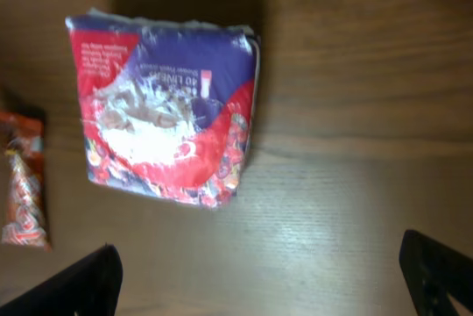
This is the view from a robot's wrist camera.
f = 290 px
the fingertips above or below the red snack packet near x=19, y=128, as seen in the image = below
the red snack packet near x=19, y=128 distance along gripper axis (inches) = 7
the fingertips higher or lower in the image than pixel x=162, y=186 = lower
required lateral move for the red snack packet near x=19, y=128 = left
